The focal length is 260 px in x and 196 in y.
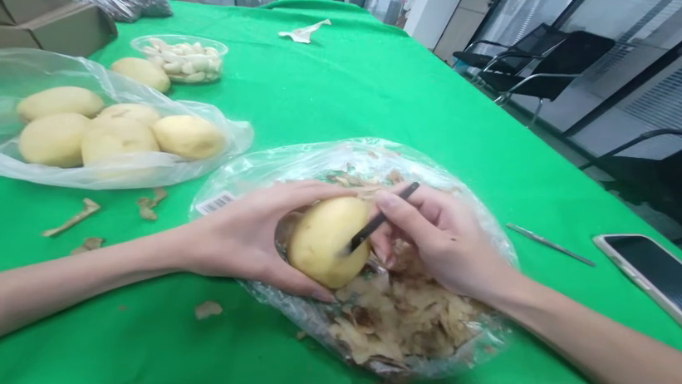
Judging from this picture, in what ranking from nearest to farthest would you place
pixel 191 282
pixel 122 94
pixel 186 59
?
1. pixel 191 282
2. pixel 122 94
3. pixel 186 59

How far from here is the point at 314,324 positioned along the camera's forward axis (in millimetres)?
178

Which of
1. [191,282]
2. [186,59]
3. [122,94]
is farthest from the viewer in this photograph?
[186,59]

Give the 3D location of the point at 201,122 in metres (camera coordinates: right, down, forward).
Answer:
(-0.145, -0.096, 0.257)

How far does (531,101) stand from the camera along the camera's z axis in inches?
86.81

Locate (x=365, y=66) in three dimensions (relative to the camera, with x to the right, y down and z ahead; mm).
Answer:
(64, -433, 639)

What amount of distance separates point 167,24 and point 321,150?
778 mm

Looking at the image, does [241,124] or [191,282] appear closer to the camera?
[191,282]

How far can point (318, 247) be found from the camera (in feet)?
0.586

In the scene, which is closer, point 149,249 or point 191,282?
point 149,249

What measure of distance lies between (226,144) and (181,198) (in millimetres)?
92

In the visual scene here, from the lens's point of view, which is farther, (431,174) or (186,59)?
(186,59)

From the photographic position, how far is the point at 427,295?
20.9 centimetres

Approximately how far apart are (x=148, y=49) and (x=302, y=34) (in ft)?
1.801

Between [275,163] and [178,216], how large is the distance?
0.105 meters

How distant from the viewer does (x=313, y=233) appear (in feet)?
0.606

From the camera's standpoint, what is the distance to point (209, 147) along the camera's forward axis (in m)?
0.265

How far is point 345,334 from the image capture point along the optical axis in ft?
0.584

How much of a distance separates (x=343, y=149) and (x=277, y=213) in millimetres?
171

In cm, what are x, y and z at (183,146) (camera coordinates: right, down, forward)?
(-15.2, -5.9, 24.1)

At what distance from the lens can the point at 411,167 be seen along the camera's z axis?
324 mm

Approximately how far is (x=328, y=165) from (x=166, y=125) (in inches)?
6.91

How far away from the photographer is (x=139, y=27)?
0.577m
